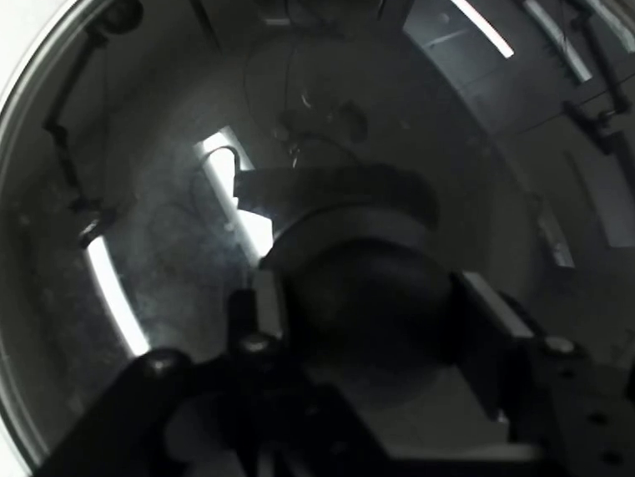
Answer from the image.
distance from camera to the surface at (446, 463): 98 mm.
the dark knob at (359, 283) observed depth: 153 mm.
straight-line distance the surface at (66, 459) to the dark knob at (359, 283): 83 mm.
Distance (the surface at (134, 431), the surface at (399, 306)): 78 mm.
Euclidean distance the surface at (446, 463) to the surface at (511, 464): 10 mm.
